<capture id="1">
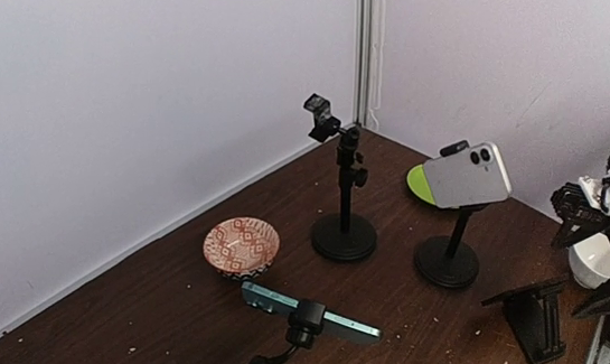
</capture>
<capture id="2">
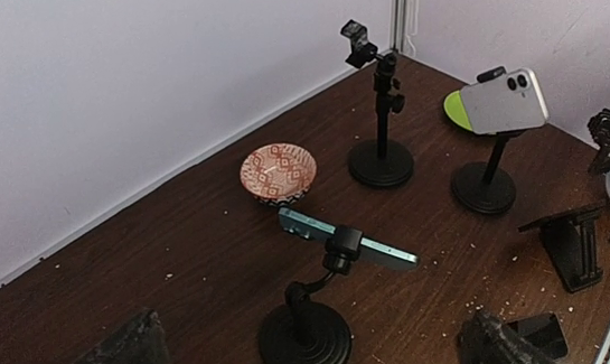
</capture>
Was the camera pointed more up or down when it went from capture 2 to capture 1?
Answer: Up
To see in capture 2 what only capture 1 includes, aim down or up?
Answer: Up
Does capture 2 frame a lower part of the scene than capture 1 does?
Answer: Yes
